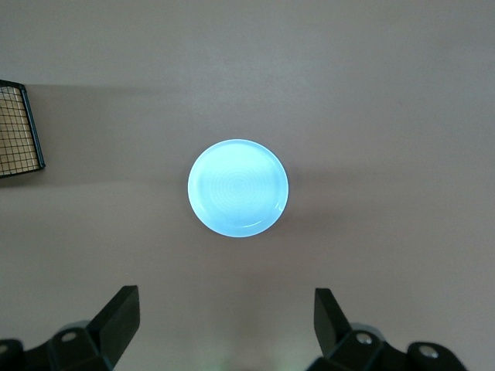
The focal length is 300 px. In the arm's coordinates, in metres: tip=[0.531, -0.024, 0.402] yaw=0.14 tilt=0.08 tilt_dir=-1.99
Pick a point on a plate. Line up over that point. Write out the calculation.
Plate: pixel (237, 185)
Where the gripper would land: (250, 178)
Error right in the image ≈ -0.025 m
Error up in the image ≈ -0.012 m
Image right, in the arm's axes = (cos(yaw), sin(yaw)) = (cos(0.14), sin(0.14)) = (0.990, 0.140)
Image up, in the arm's axes = (-sin(yaw), cos(yaw)) = (-0.140, 0.990)
Move = error right * image right + error up * image up = -0.025 * (0.990, 0.140) + (-0.012) * (-0.140, 0.990) = (-0.023, -0.015) m
Goal = tip + move = (0.531, -0.024) + (-0.023, -0.015) = (0.508, -0.039) m
Length of the move = sqrt((-0.023)^2 + (-0.015)^2) = 0.027 m
Lined up to begin with (within 0.02 m)? 0.027 >= 0.02, so no
